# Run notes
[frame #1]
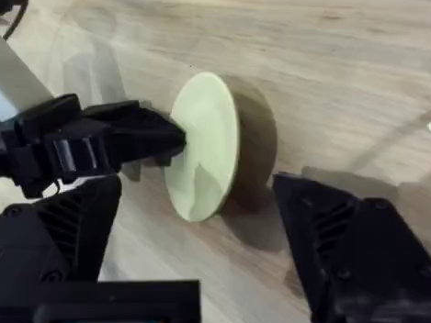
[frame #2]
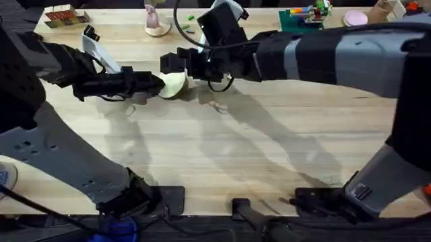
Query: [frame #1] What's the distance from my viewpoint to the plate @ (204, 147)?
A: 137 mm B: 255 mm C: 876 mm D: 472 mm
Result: B
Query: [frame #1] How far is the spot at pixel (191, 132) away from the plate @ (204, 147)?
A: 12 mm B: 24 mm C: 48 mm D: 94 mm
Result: B
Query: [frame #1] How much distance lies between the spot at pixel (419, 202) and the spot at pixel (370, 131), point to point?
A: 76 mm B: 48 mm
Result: B
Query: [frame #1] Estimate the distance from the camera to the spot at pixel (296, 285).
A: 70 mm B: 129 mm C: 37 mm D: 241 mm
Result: D
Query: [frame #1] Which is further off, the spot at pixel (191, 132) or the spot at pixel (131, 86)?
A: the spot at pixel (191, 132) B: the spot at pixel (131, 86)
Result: B
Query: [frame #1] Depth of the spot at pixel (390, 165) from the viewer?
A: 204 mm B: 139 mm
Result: A
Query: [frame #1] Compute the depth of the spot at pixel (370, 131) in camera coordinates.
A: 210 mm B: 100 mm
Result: A
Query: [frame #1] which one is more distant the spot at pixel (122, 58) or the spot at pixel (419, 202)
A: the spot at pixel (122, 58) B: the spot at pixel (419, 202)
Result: A
